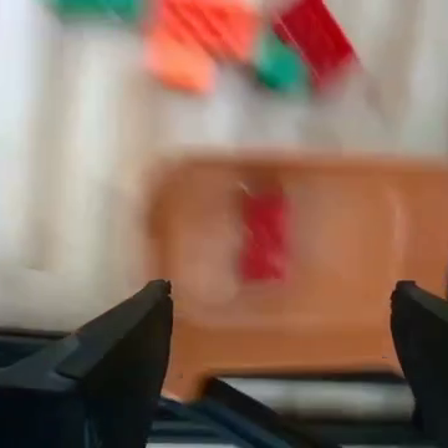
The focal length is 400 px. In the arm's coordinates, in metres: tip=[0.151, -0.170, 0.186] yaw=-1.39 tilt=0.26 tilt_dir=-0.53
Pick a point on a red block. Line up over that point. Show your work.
Red block: at (263, 237)
Where the gripper would land: (216, 216)
Offset right in the image ~ 0.033 m
Offset up in the image ~ -0.014 m
Image right, in the arm's axes = (cos(yaw), sin(yaw)) = (cos(-1.39), sin(-1.39)) = (0.180, -0.984)
Image up, in the arm's axes = (-sin(yaw), cos(yaw)) = (0.984, 0.180)
Move = offset right * image right + offset up * image up = 0.033 * (0.180, -0.984) + (-0.014) * (0.984, 0.180) = (-0.008, -0.035) m
Goal = tip + move = (0.151, -0.170) + (-0.008, -0.035) = (0.143, -0.205) m
Length of the move = sqrt((-0.008)**2 + (-0.035)**2) = 0.036 m
Lined up before moving (within 0.02 m)? 0.036 >= 0.02, so no
